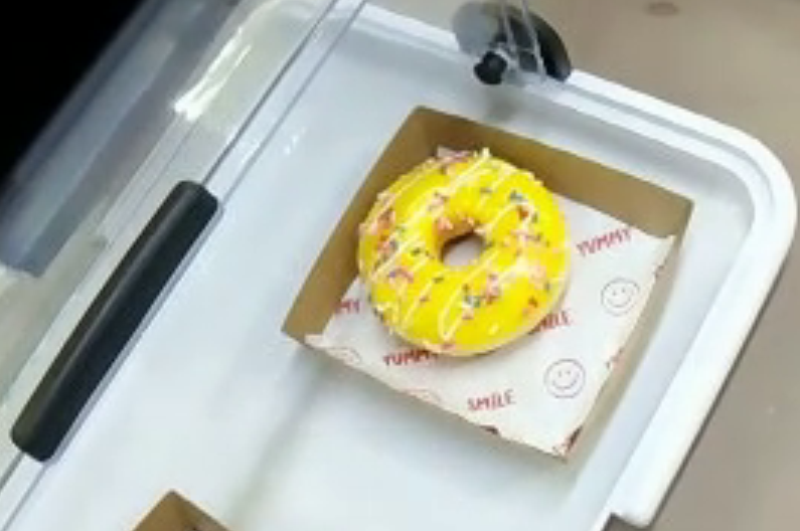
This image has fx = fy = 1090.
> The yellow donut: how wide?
About 9.2 cm
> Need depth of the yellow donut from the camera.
About 45.7 cm
